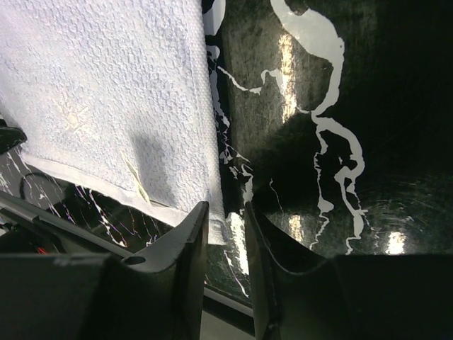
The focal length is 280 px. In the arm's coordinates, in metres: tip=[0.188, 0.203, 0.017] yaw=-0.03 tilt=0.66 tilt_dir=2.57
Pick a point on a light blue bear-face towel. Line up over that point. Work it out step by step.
Light blue bear-face towel: at (104, 81)
Going straight down, the gripper lands at: (234, 200)
Offset right in the picture: about -0.079 m
Offset up in the picture: about 0.058 m
Picture right, in the arm's axes = (cos(yaw), sin(yaw)) = (cos(-0.03), sin(-0.03)) = (1.000, -0.030)
Picture up, in the arm's axes = (-sin(yaw), cos(yaw)) = (0.030, 1.000)
Move = offset right * picture right + offset up * picture up = -0.079 * (1.000, -0.030) + 0.058 * (0.030, 1.000) = (-0.077, 0.060) m
New position = tip + move = (0.188, 0.203) + (-0.077, 0.060) = (0.111, 0.263) m
Distance to move = sqrt((-0.077)^2 + 0.060^2) = 0.098 m
Already lined up (within 0.02 m)? 0.098 >= 0.02, so no
